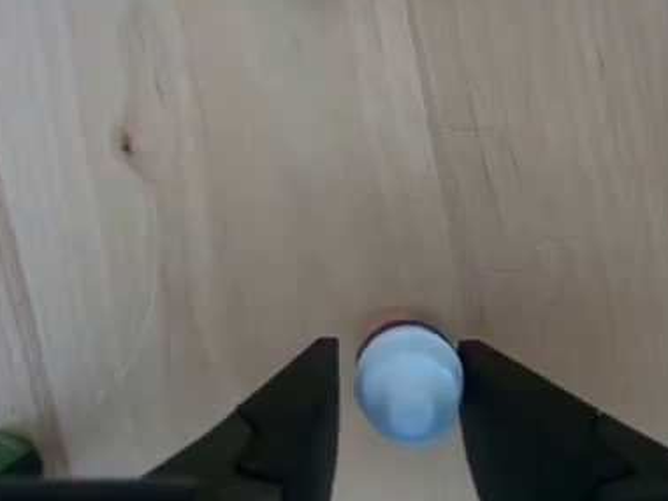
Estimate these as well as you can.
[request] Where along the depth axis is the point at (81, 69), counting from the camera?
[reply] 12.6 cm
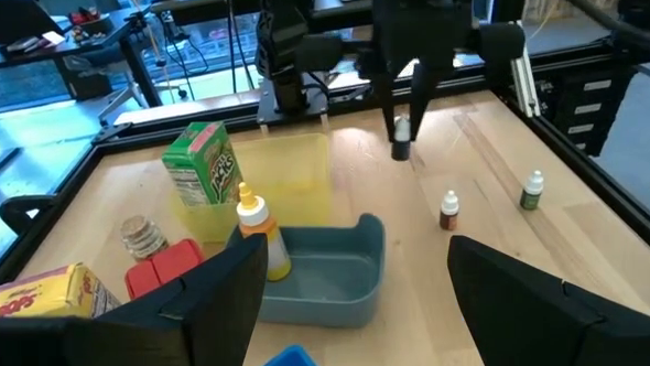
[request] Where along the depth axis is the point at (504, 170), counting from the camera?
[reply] 46.3 cm
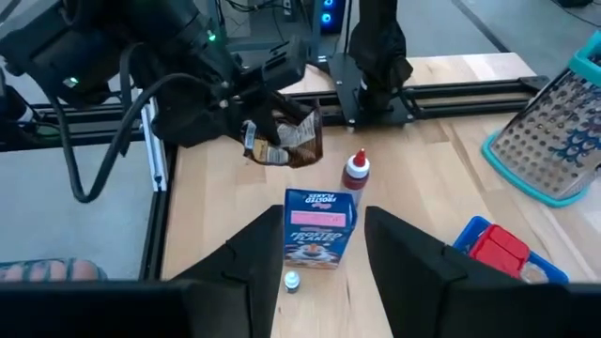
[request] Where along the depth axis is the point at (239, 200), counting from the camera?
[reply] 45.9 cm
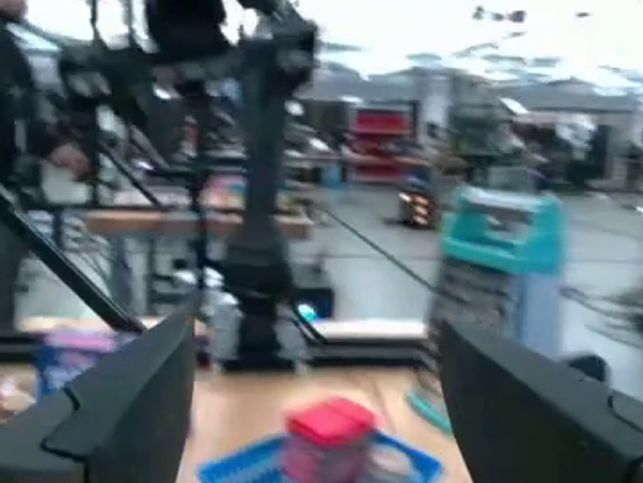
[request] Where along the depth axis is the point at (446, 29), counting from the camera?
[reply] 505.8 cm
